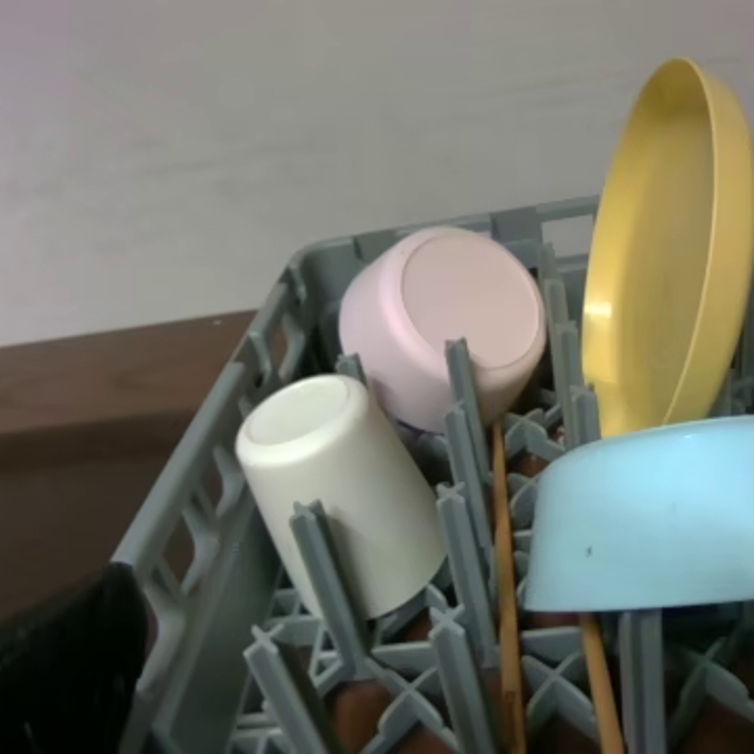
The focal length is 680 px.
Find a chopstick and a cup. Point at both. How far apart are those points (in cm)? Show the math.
Chopstick: pixel (509, 650), depth ≈ 25.6 cm
Cup: pixel (319, 451), depth ≈ 25.1 cm
Offset in the image plane ≈ 10.4 cm
Depth offset = 25.6 − 25.1 = 0.5 cm
Total distance = √(offset in the image plane² + depth offset²) = √(10.4² + 0.5²) = 10.4 cm
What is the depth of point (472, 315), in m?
0.356
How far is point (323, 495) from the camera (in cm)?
25.5
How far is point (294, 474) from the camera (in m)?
0.251
